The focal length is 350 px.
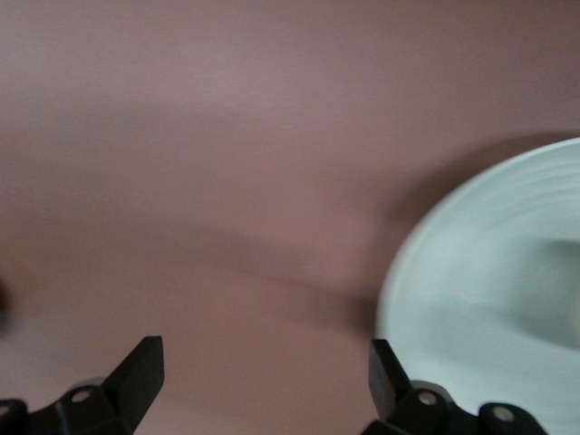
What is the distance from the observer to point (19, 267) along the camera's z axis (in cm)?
31.9

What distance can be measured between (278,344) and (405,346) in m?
0.096

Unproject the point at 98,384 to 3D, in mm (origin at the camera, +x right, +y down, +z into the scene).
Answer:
(-63, 54, 113)

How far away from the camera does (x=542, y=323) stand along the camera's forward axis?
0.217 m

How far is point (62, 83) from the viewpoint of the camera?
0.870 ft

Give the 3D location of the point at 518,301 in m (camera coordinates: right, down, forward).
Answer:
(0.142, 0.052, 0.217)

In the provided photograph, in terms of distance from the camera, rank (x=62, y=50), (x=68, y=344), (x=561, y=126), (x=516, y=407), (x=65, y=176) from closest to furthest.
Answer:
1. (x=516, y=407)
2. (x=561, y=126)
3. (x=62, y=50)
4. (x=65, y=176)
5. (x=68, y=344)

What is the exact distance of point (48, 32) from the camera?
258 mm

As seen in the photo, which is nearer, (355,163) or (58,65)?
(355,163)

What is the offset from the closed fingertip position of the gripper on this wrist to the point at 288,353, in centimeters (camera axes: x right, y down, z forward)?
(0.8, 4.5, 10.8)

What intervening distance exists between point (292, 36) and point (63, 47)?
175 mm

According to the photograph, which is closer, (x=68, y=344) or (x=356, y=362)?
(x=356, y=362)

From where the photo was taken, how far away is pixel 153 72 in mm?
246

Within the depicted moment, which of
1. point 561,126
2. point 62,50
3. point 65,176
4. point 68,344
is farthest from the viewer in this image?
point 68,344

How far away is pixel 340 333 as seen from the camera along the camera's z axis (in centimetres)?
25.7

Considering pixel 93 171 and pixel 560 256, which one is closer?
pixel 560 256

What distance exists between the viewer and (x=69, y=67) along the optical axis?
0.261m

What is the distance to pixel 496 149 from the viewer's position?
0.673 feet

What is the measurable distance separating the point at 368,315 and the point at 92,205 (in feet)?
0.764

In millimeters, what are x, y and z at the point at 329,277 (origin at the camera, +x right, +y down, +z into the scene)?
(26, 42, 249)

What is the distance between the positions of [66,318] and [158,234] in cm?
13.8

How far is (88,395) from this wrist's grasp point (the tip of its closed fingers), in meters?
0.078

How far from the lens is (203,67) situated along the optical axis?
0.236m

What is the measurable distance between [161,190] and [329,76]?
0.482 feet

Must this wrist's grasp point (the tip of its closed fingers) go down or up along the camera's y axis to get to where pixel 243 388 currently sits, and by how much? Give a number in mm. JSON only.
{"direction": "down", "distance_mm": 81}

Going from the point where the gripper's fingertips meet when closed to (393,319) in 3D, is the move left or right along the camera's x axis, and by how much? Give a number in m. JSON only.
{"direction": "right", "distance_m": 0.076}

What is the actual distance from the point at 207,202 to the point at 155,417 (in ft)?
0.709
